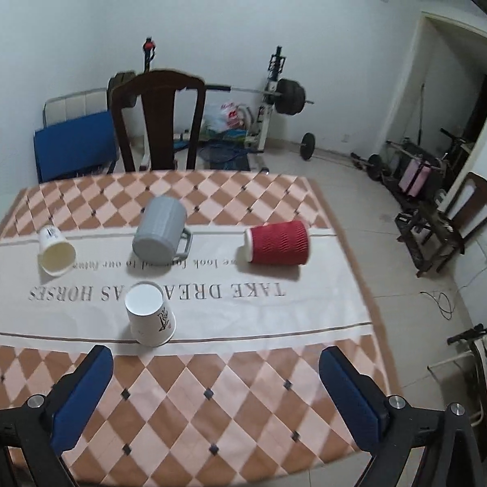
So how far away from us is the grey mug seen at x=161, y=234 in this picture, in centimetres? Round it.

around 38 cm

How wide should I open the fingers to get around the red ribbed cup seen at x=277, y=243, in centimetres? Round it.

around 7 cm

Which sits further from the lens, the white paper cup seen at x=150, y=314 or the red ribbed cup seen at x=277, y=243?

the red ribbed cup

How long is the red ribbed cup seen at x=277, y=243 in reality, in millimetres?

around 113 mm

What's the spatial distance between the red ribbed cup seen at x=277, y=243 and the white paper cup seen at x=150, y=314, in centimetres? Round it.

around 24 cm

